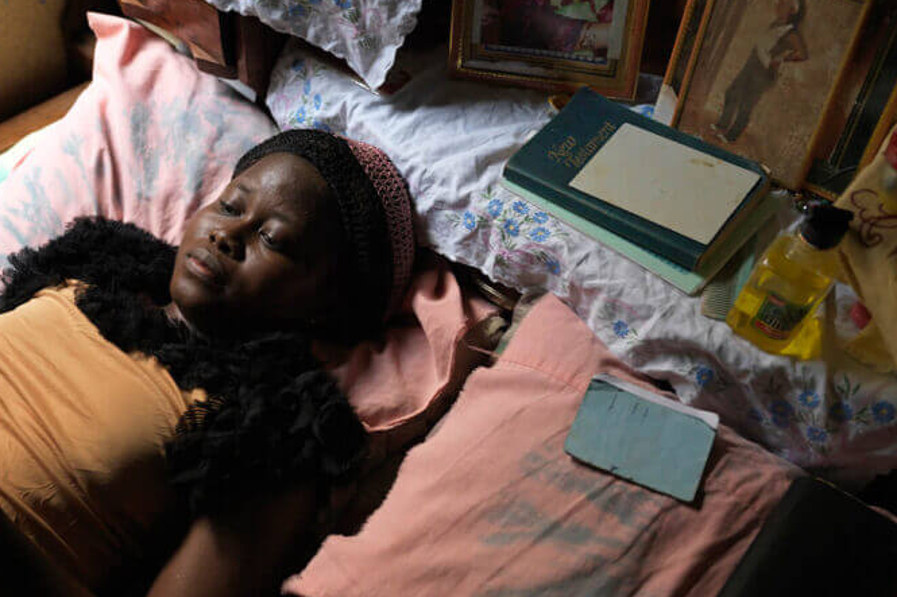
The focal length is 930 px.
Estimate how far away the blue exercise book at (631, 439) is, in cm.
108.1
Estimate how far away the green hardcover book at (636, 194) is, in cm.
115.5
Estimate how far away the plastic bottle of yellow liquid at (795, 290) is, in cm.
99.6
